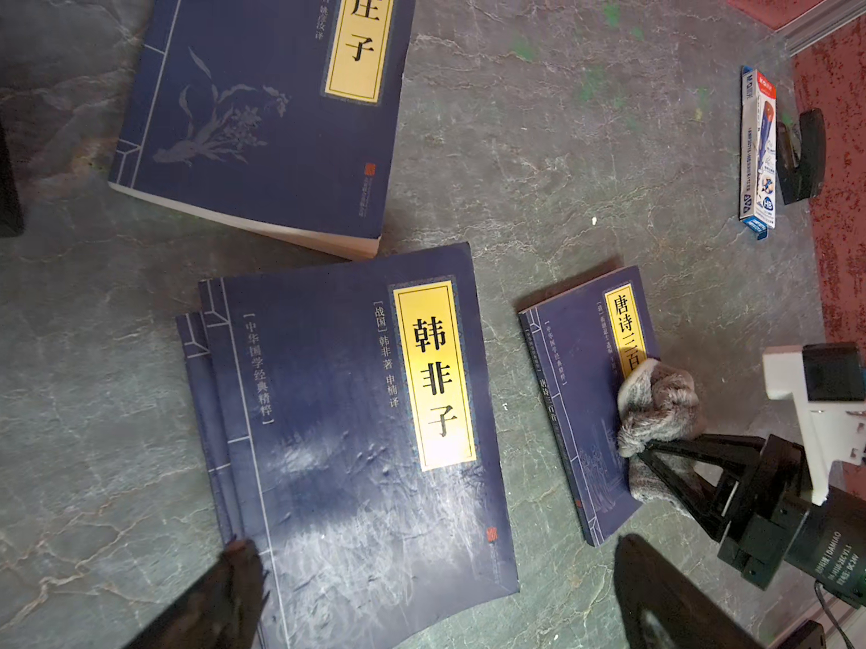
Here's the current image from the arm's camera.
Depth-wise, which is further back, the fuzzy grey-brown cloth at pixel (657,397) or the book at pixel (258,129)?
The fuzzy grey-brown cloth
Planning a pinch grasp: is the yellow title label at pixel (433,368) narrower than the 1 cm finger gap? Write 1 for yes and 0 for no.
0
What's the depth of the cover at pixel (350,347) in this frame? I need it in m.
0.189 m
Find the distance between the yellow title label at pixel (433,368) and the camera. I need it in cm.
19.7 cm
